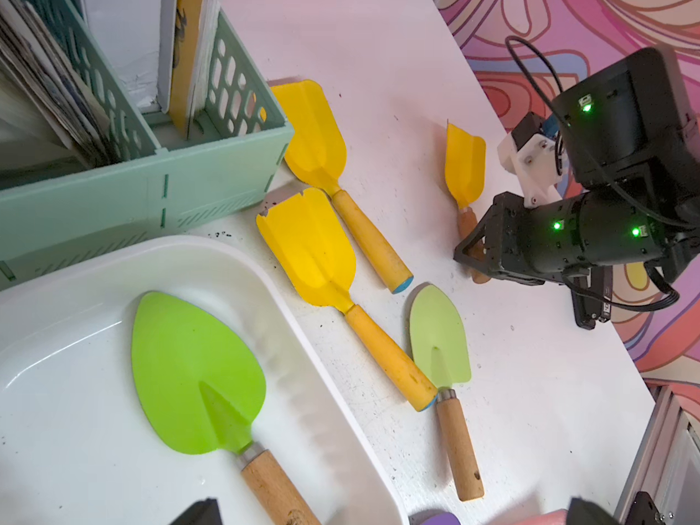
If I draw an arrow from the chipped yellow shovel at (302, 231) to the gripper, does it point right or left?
right
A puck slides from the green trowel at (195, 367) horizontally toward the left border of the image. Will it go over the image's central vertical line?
no
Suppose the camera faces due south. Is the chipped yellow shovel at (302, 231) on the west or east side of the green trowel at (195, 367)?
west
